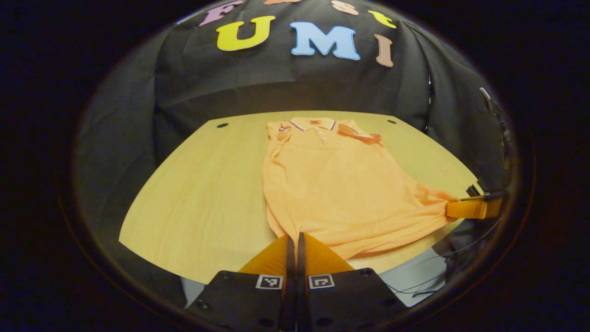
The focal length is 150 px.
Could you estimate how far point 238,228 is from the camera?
0.209 metres

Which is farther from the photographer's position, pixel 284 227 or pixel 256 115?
pixel 256 115

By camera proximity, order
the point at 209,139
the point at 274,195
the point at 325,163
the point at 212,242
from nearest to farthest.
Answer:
the point at 212,242
the point at 274,195
the point at 325,163
the point at 209,139

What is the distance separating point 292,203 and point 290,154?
0.169m

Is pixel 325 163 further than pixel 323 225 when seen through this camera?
Yes

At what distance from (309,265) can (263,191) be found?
19.6 cm

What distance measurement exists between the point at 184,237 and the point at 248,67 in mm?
828

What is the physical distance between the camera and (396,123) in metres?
0.656

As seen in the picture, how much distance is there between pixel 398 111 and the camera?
2.474 feet

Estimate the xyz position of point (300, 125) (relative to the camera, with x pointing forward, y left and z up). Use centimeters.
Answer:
(52.7, -1.8, 18.8)

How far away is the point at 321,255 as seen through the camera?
4.13 inches

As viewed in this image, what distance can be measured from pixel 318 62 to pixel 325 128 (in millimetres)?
459

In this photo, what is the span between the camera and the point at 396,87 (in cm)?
63.2

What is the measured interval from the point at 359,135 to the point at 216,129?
1.912 feet

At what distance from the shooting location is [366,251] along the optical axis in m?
0.158

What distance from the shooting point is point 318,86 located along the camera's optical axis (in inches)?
26.01

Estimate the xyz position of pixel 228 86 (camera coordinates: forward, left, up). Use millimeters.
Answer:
(610, 359, 508)

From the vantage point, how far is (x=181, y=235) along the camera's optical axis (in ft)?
0.591

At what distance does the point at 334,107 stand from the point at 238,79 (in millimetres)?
564

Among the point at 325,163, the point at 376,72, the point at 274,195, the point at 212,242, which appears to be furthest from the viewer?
the point at 376,72

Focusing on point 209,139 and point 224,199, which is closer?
point 224,199

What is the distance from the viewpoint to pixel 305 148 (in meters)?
0.398

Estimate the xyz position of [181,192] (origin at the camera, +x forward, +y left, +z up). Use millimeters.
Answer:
(268, 268, -59)
